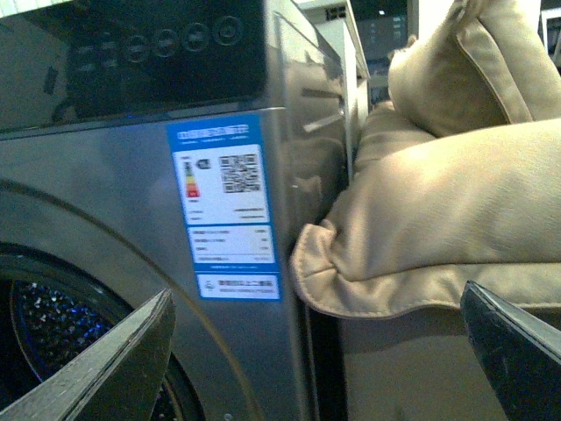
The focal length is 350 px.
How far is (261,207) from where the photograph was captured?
0.237 m

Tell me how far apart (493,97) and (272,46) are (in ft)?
1.279

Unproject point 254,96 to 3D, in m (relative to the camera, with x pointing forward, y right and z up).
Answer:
(0.217, -0.016, 0.074)

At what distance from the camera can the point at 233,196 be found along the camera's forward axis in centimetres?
23.9

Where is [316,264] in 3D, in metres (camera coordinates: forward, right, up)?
(0.231, 0.024, -0.033)

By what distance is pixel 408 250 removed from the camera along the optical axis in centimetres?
23.2

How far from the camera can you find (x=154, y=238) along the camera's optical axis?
0.265 m

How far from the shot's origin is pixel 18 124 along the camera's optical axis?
26.5cm

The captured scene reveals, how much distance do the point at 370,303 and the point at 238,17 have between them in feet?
0.631

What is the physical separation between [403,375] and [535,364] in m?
0.228

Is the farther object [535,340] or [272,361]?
[272,361]

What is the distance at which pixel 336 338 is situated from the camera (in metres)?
0.308

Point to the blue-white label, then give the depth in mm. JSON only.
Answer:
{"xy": [229, 206], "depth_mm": 241}

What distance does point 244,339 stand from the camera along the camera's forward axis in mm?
279

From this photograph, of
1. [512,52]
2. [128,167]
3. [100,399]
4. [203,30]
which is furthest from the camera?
[512,52]

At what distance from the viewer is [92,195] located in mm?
266

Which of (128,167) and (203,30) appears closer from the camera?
(203,30)

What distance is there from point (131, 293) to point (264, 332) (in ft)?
0.382
